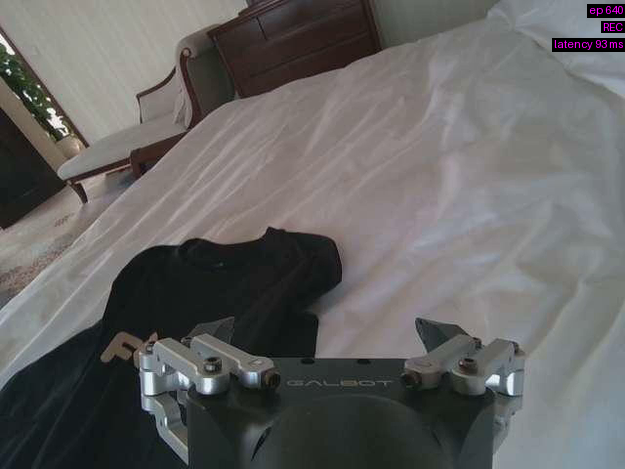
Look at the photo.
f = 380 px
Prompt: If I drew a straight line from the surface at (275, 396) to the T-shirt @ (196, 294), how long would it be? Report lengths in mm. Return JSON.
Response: {"estimate_mm": 445}

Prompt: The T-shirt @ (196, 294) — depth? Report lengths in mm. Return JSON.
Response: {"estimate_mm": 539}

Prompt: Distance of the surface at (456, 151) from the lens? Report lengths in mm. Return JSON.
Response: {"estimate_mm": 590}

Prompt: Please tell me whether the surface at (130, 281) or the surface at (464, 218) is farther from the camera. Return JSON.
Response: {"estimate": "surface at (130, 281)"}

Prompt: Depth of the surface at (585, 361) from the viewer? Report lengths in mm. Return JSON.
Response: {"estimate_mm": 283}

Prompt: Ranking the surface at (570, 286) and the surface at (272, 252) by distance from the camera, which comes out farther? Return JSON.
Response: {"estimate": "surface at (272, 252)"}

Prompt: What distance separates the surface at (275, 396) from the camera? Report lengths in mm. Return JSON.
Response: {"estimate_mm": 120}

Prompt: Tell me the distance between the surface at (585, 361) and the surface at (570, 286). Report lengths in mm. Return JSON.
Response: {"estimate_mm": 82}

